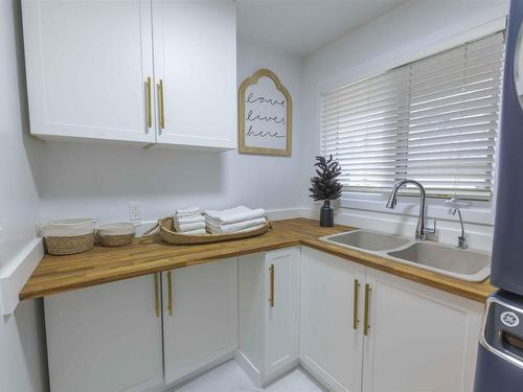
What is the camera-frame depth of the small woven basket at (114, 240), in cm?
128.4
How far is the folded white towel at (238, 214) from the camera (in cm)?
149.4
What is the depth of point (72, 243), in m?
1.146
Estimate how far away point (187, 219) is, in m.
1.411
